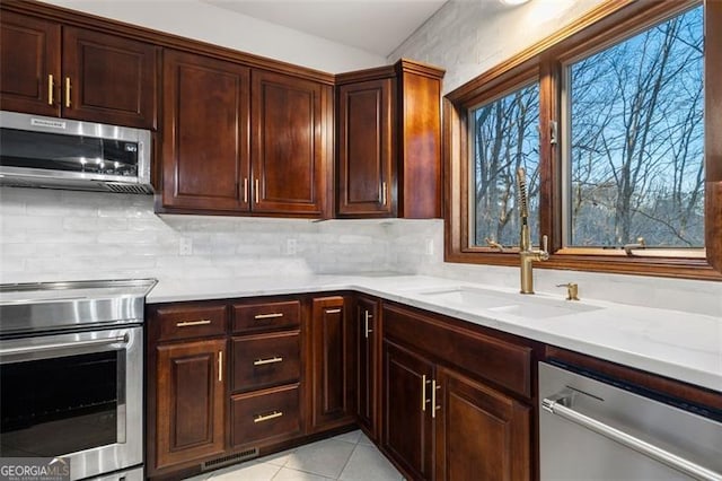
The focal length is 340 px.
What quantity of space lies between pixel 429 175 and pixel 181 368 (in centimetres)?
180

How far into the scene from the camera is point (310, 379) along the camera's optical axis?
197cm

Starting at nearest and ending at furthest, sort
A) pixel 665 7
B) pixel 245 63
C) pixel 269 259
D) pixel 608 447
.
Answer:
pixel 608 447 → pixel 665 7 → pixel 245 63 → pixel 269 259

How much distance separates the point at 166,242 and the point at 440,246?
1.80 metres

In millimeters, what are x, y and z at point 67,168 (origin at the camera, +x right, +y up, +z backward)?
(-1404, 342, -1636)

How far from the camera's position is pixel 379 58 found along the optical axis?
2.98 m

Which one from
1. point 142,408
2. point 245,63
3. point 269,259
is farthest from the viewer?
point 269,259

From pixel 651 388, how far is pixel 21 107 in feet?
8.49

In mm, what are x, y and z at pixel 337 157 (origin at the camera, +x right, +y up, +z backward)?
(-162, 581, -2396)

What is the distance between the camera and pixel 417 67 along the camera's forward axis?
221cm

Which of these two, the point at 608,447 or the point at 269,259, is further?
the point at 269,259

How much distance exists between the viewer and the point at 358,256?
283cm

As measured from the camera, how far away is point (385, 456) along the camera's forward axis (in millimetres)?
1830

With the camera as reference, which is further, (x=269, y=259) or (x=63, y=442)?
(x=269, y=259)

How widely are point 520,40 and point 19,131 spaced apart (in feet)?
8.10

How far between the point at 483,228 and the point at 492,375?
1212 mm

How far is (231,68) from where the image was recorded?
2092mm

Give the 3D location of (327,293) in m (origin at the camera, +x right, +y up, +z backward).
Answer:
(-0.20, -0.31, -2.03)

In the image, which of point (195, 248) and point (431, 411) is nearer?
point (431, 411)

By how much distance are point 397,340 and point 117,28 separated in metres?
2.18

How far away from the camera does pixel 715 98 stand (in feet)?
3.75

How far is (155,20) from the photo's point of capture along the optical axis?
2.17 meters

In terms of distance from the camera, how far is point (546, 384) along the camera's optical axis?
958 millimetres
